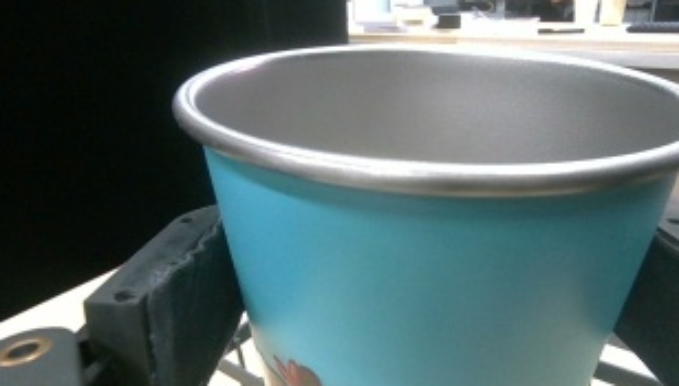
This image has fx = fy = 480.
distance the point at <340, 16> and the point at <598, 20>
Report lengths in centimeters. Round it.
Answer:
around 95 cm
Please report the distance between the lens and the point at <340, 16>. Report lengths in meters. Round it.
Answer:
around 1.29 m
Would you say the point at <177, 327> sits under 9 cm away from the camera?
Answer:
yes
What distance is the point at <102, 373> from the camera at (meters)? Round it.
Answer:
around 0.06 m
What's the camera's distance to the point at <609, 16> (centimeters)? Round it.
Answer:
around 158 cm
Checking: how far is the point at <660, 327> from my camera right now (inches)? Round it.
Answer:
around 3 in
